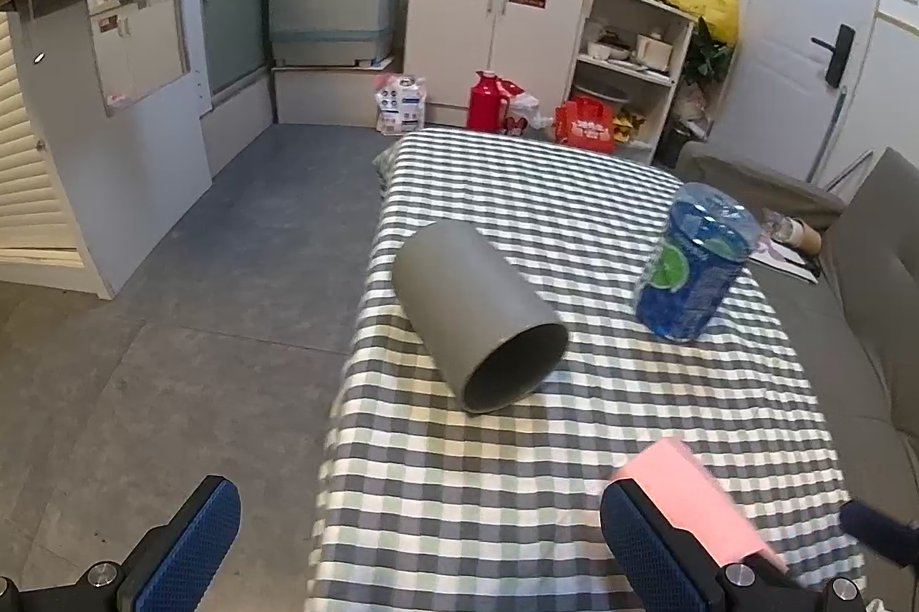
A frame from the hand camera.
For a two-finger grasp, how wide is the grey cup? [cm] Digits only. 6.5
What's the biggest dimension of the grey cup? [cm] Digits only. 11.8
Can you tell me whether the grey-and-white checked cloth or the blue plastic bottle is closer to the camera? grey-and-white checked cloth
